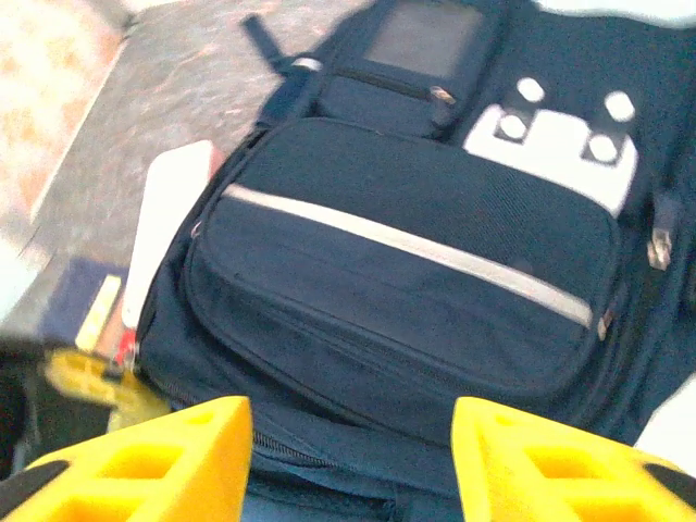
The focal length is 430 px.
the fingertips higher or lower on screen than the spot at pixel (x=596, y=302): Lower.
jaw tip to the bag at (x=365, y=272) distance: 5.5 in.
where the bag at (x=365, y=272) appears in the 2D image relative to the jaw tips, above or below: Above.
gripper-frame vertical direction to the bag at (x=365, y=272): Down.
